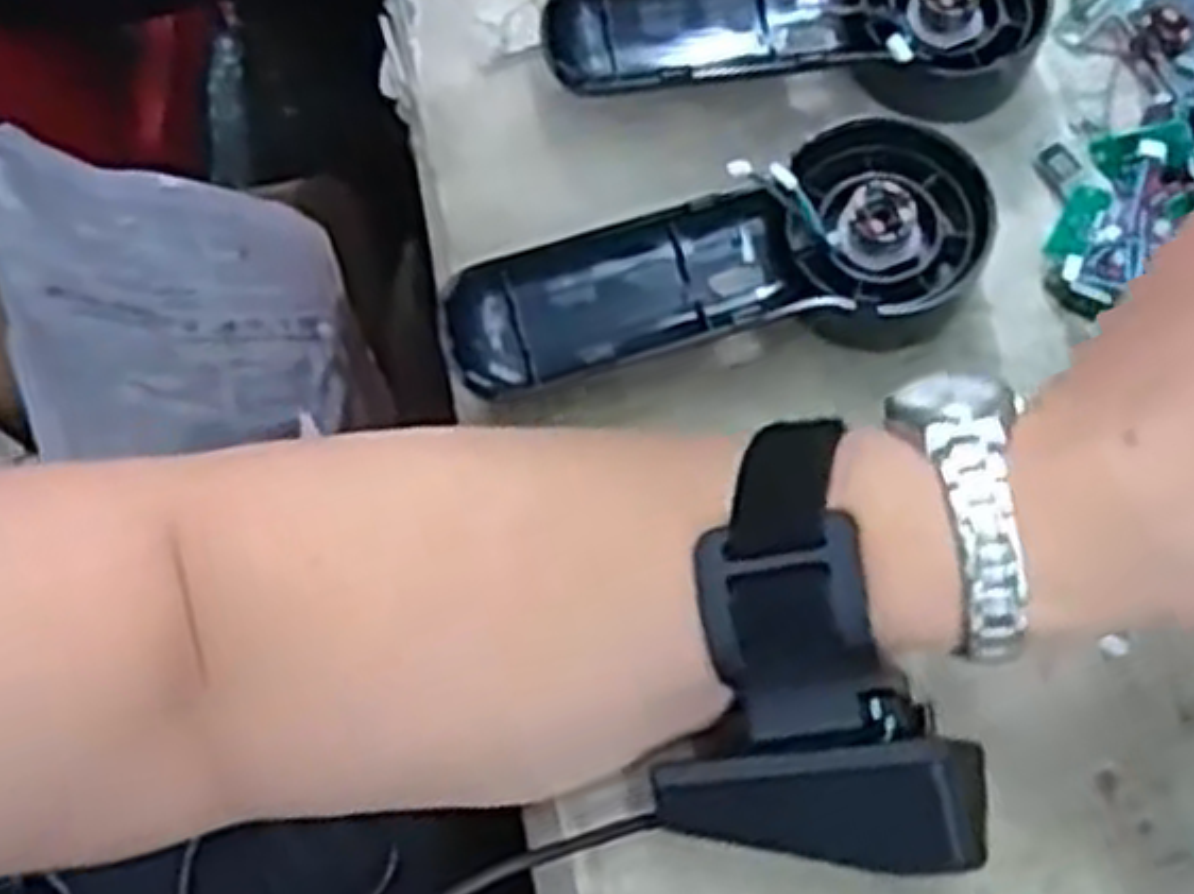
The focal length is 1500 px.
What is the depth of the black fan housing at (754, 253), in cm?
41.2
